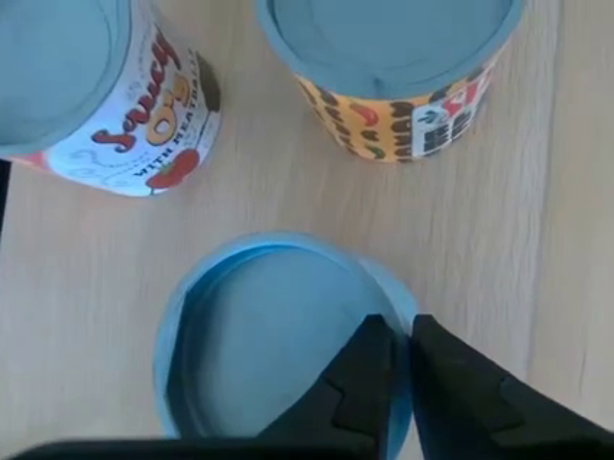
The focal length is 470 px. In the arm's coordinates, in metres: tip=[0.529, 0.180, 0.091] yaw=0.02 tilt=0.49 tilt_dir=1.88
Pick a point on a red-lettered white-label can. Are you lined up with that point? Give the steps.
Red-lettered white-label can: pixel (55, 88)
Going straight down, the gripper lands at: (416, 323)
Gap right in the image ≈ -0.089 m
Gap up in the image ≈ 0.063 m
Image right, in the arm's axes = (cos(yaw), sin(yaw)) = (cos(0.02), sin(0.02)) = (1.000, 0.020)
Image up, in the arm's axes = (-sin(yaw), cos(yaw)) = (-0.020, 1.000)
Move = gap right · image right + gap up · image up = -0.089 · (1.000, 0.020) + 0.063 · (-0.020, 1.000) = (-0.090, 0.061) m
Target = tip + move = (0.529, 0.180) + (-0.090, 0.061) = (0.439, 0.241) m
Length of the move = √((-0.090)² + 0.061²) = 0.109 m
Lined up (within 0.02 m)? 0.109 ≥ 0.02, so no
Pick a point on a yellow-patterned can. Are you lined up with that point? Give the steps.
Yellow-patterned can: pixel (394, 65)
Going straight down, the gripper lands at: (416, 323)
Gap right in the image ≈ -0.001 m
Gap up in the image ≈ 0.062 m
Image right, in the arm's axes = (cos(yaw), sin(yaw)) = (cos(0.02), sin(0.02)) = (1.000, 0.020)
Image up, in the arm's axes = (-sin(yaw), cos(yaw)) = (-0.020, 1.000)
Move = gap right · image right + gap up · image up = -0.001 · (1.000, 0.020) + 0.062 · (-0.020, 1.000) = (-0.002, 0.062) m
Target = tip + move = (0.529, 0.180) + (-0.002, 0.062) = (0.527, 0.242) m
Length of the move = √((-0.002)² + 0.062²) = 0.062 m
Lined up (within 0.02 m)? 0.062 ≥ 0.02, so no
